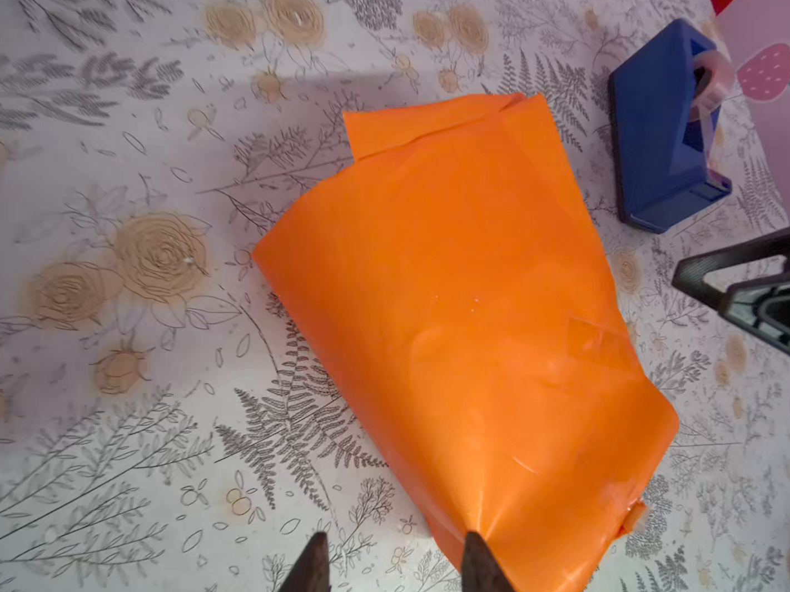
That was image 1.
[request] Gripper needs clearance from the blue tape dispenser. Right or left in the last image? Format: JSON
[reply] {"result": "left"}
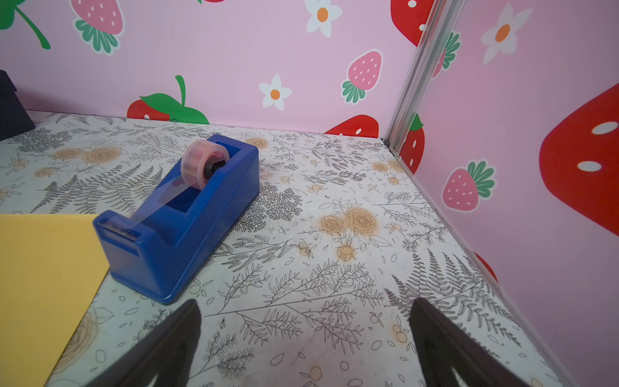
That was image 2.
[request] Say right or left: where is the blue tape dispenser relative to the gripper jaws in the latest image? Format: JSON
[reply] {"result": "left"}
